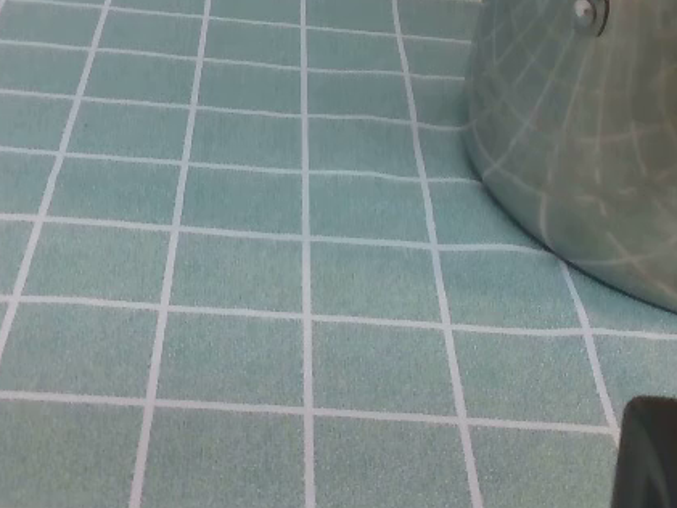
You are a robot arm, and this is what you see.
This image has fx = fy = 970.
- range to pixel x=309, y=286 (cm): 36
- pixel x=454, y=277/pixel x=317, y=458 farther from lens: pixel x=454, y=277
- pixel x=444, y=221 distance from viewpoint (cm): 39
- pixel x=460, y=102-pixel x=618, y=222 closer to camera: pixel x=618, y=222
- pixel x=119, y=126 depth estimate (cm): 42
